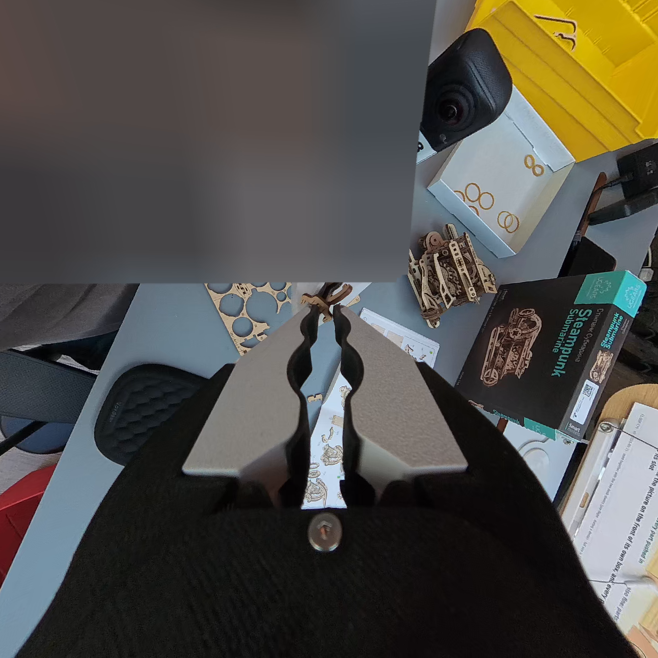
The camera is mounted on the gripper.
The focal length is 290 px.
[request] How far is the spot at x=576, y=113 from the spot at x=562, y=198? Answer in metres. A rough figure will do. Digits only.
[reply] 0.12
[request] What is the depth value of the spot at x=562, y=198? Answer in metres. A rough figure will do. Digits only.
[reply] 0.49
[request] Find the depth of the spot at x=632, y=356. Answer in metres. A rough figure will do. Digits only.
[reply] 1.55
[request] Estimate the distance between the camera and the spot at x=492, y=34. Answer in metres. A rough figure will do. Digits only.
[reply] 0.37
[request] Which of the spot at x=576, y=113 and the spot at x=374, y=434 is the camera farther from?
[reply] spot at x=576, y=113
